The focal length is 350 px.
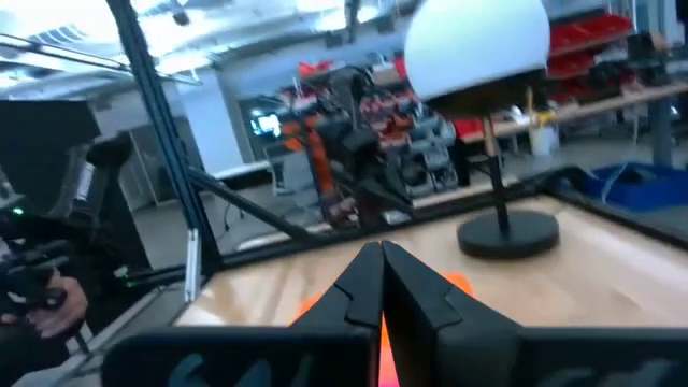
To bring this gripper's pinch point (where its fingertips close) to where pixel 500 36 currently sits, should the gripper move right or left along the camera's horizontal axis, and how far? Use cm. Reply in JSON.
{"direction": "right", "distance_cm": 18.5}

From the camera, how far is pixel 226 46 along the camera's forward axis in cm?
476.0

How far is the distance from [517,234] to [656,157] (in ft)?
10.21

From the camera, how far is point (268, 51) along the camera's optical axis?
15.692ft

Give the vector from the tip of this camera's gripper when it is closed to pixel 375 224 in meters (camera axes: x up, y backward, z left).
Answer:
(-0.045, -0.658, -0.056)

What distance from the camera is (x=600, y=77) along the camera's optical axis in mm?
3035

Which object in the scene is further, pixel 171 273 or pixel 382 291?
pixel 171 273

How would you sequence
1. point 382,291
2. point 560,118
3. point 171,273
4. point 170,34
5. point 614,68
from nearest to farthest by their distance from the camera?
point 382,291
point 171,273
point 560,118
point 614,68
point 170,34

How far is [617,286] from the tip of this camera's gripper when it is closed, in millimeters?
417

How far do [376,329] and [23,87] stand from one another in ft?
18.51

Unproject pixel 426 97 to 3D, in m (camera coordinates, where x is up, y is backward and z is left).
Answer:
(0.146, -0.514, -0.120)

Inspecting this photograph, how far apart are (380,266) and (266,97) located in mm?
5117

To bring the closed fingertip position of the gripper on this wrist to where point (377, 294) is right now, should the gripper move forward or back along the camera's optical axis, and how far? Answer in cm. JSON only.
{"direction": "back", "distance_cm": 4.0}

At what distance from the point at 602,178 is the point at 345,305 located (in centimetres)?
322.2

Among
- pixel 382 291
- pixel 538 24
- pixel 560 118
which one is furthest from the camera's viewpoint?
pixel 560 118

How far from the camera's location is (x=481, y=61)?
442 millimetres

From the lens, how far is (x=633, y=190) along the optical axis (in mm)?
2294

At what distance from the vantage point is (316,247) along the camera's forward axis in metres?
0.78

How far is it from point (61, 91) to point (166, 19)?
157.0 cm

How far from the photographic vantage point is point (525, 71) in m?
0.44

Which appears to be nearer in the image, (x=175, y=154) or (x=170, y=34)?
(x=175, y=154)

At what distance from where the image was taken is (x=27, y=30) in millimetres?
3466

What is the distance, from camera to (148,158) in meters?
4.48

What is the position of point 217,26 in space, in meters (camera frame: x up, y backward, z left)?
(2.248, -4.564, 1.703)

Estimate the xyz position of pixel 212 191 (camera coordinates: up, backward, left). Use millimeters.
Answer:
(8, -769, 297)

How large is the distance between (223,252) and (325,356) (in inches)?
34.75

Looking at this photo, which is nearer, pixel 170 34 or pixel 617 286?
pixel 617 286
